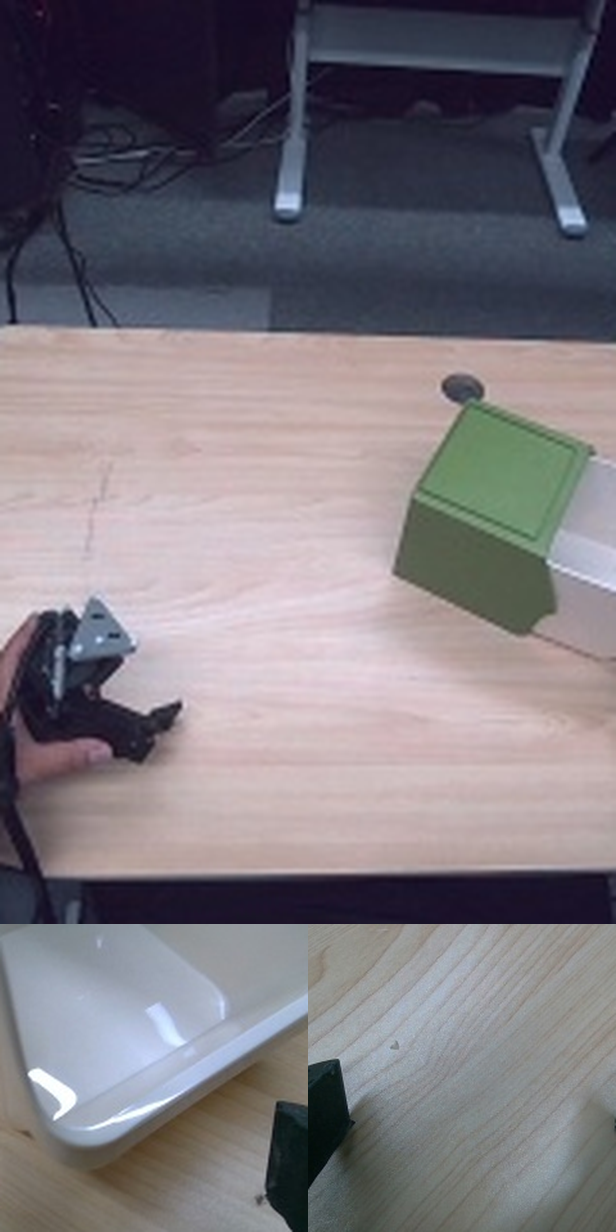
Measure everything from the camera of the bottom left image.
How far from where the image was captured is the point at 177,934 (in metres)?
0.24

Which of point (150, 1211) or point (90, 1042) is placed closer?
point (150, 1211)

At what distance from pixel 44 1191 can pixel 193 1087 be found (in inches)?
2.87

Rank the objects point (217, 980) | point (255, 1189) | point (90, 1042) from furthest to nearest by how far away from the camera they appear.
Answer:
point (217, 980) → point (90, 1042) → point (255, 1189)

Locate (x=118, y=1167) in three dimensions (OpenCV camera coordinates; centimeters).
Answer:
(-1.4, 3.5, 16.8)

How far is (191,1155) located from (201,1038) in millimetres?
62

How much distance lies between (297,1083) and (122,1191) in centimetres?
9.6

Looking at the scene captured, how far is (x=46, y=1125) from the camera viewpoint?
0.356 feet

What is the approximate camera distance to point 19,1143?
0.550ft

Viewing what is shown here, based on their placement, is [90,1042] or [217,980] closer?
[90,1042]

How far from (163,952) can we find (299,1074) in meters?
0.10

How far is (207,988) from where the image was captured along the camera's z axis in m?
0.23

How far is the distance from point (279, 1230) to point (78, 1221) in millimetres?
73

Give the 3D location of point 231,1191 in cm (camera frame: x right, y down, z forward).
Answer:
(2.9, 4.4, 17.0)

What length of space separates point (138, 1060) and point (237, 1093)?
46 mm

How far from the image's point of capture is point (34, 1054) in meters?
0.19

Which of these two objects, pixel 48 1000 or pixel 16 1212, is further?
pixel 48 1000

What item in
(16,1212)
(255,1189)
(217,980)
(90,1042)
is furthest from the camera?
(217,980)

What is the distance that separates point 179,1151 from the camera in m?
0.18

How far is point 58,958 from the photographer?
0.23m

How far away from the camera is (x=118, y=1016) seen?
213 mm

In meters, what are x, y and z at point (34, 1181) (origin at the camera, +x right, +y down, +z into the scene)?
(-0.046, 0.040, 0.159)

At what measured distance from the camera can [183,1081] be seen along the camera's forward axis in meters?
0.12
